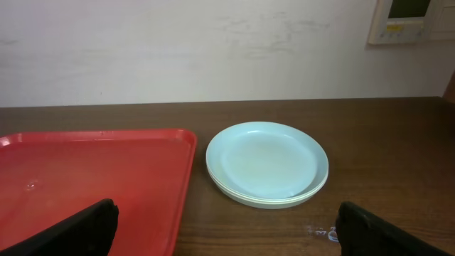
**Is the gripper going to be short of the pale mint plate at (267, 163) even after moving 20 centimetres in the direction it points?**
Yes.

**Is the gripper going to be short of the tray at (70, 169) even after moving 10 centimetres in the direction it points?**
Yes.

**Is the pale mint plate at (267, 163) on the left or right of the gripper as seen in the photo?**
right

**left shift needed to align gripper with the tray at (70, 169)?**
Yes.

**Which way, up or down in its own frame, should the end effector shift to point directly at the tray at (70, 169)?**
Down.

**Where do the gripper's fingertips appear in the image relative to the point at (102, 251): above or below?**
Above.

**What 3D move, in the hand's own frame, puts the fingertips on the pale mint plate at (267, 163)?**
Right: 6.7 centimetres, down: 13.8 centimetres, forward: 24.5 centimetres.

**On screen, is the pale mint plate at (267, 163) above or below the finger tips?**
Above.

